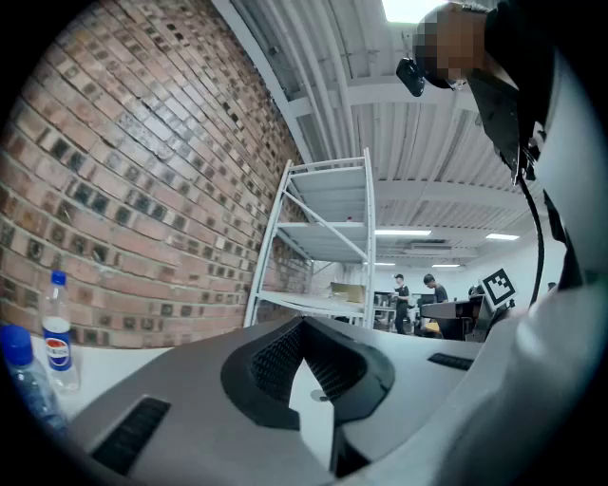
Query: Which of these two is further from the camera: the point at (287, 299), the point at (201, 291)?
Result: point at (287, 299)
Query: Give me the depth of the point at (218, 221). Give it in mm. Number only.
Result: 574
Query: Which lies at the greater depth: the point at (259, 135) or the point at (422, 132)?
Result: point at (422, 132)
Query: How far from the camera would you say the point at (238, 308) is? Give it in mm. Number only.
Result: 712
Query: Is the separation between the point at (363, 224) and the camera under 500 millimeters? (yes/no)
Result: No.
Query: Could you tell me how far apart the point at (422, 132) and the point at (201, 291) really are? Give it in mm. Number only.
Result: 2640
